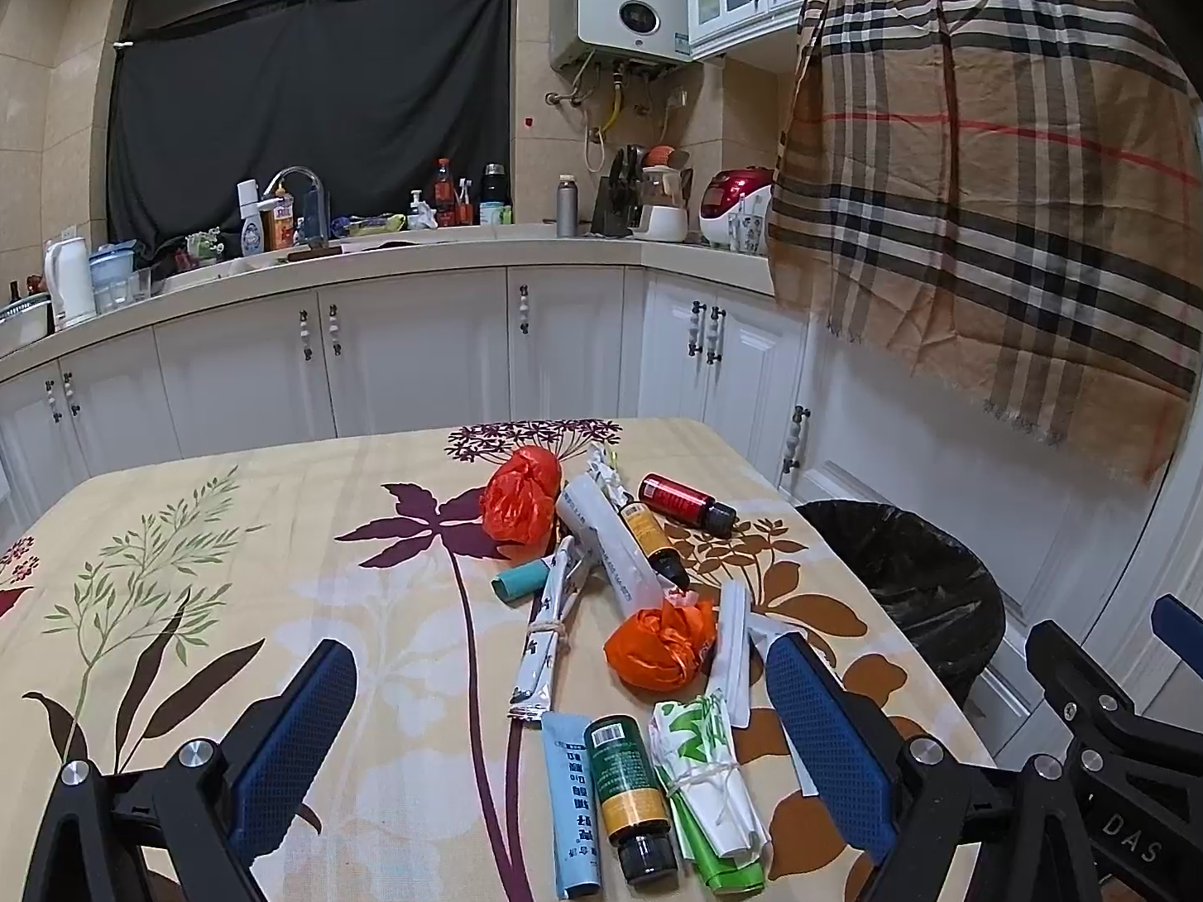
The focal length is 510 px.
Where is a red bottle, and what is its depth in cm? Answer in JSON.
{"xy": [683, 501], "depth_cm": 34.4}
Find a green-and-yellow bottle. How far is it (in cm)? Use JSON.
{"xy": [628, 787], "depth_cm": 16.6}
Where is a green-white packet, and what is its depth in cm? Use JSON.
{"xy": [705, 783], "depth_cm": 16.3}
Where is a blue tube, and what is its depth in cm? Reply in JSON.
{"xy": [572, 799], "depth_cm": 16.8}
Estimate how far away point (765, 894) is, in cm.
13.6
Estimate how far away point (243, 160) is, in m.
1.141
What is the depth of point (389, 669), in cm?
23.7
